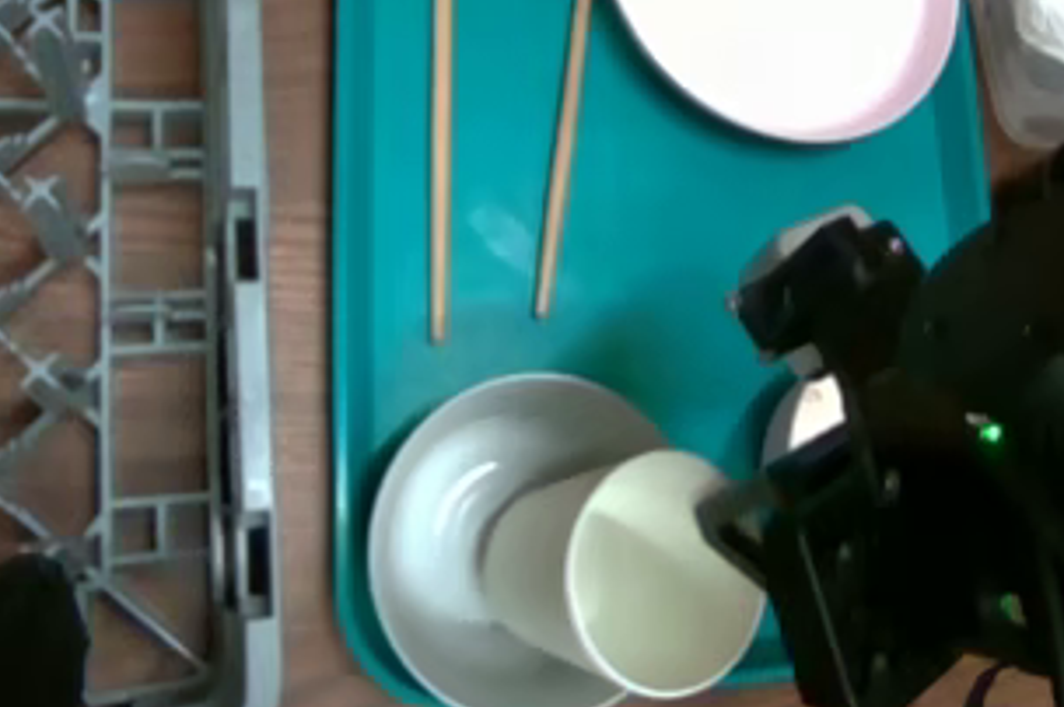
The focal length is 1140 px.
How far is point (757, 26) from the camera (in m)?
0.529
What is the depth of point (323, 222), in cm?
44.6
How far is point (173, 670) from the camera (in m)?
0.383
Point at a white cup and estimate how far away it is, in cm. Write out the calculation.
Position in the image: (607, 582)
Edge pixels: (583, 474), (658, 699)
Size in the image = √((658 - 583)² + (699 - 474)²) = 237 px
Physical size ≈ 7.3 cm
Depth = focal length · physical size / size in the image = 1140 · 7.3 / 237 = 35.1 cm
